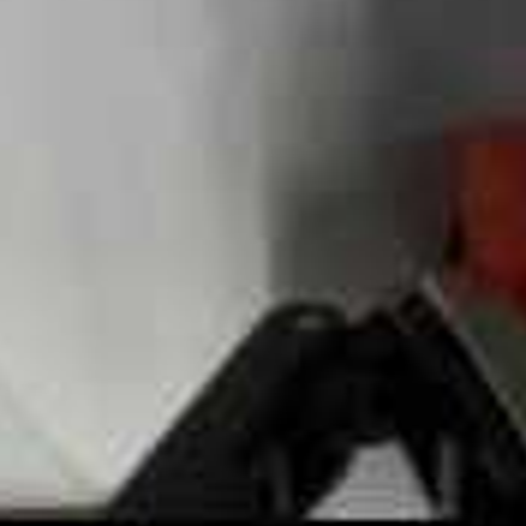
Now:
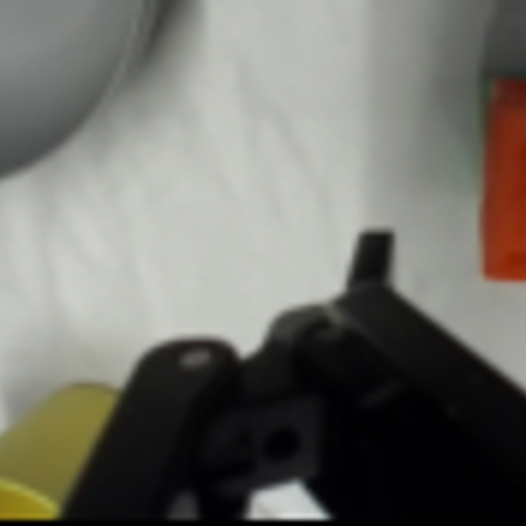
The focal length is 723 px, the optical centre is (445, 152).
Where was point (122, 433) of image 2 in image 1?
on the gripper
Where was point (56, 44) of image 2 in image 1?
out of view
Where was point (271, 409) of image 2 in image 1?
on the gripper
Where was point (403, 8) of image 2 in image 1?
out of view
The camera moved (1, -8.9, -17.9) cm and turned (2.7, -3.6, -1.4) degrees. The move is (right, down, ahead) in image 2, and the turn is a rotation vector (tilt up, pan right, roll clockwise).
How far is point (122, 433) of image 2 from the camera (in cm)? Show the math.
Same point in image 1: it moves with the camera, so can't triangulate
Depth ≈ 8.7 cm
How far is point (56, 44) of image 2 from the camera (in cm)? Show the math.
Same point in image 1: out of view, so can't triangulate
Depth ≈ 30.9 cm
